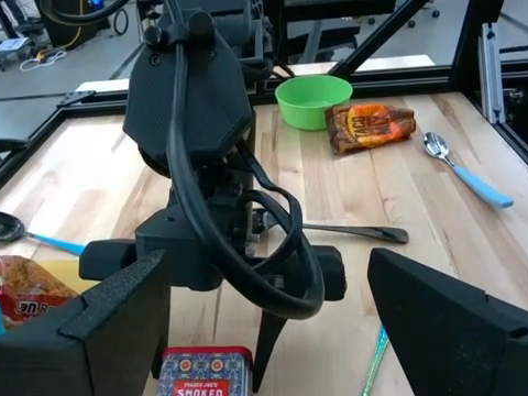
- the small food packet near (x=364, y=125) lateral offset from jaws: Right by 165mm.
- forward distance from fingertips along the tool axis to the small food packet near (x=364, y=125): 405mm.
